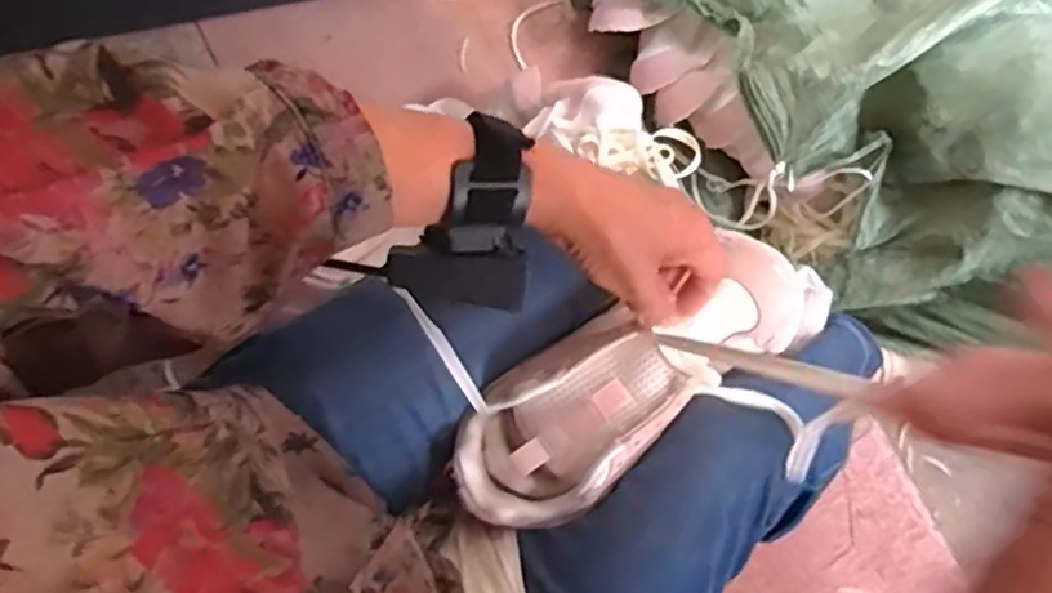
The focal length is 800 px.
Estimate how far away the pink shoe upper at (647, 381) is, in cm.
50.3
